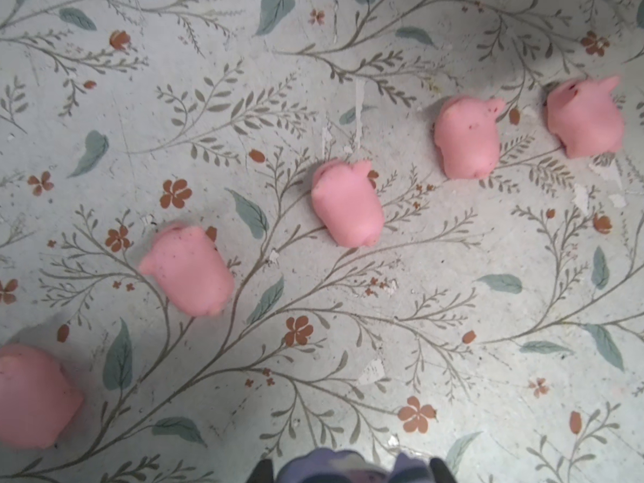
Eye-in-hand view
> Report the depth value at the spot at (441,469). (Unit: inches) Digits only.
3.3
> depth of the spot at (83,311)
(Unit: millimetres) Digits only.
191
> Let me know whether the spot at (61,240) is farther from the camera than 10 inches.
no
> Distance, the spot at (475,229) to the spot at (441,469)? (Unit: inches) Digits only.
5.8
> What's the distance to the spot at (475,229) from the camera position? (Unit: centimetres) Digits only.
20.5
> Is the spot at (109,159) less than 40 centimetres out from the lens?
yes
